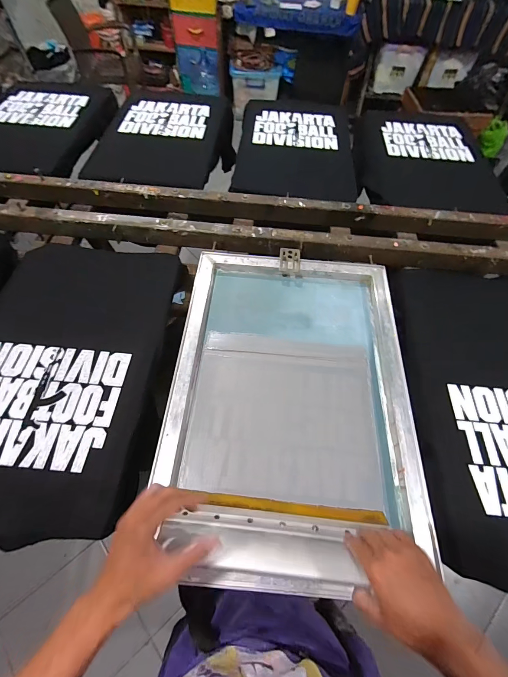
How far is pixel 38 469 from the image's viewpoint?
53.7 centimetres

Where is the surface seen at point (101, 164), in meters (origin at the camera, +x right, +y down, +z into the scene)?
(-0.533, -0.607, 1.062)

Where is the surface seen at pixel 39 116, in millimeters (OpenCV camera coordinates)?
(-782, -809, 1106)

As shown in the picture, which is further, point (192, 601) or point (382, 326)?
point (382, 326)

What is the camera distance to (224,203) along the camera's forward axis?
34.57 inches

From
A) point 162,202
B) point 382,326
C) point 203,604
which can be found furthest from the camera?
point 162,202

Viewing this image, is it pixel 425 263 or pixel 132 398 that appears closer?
pixel 132 398

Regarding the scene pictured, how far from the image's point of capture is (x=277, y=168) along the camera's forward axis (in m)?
1.033

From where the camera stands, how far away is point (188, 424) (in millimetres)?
586

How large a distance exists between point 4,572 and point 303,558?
1402mm

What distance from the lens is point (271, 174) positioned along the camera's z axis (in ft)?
3.341

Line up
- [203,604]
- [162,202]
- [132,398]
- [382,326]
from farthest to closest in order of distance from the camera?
[162,202] > [382,326] > [132,398] > [203,604]

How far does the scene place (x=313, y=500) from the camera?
525 millimetres

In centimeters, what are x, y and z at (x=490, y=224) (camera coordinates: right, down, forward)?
(64.7, -31.3, 83.3)

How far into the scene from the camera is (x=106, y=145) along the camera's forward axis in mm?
1051

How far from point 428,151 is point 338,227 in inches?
21.11

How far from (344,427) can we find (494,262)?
61.1 centimetres

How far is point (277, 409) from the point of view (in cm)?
60.3

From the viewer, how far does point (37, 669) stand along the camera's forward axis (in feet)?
0.946

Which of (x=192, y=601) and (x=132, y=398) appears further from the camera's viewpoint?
(x=132, y=398)

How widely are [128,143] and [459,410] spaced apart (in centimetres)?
130.6

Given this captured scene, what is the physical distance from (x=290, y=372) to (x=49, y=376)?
496mm

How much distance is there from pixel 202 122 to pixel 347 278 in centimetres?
88.2
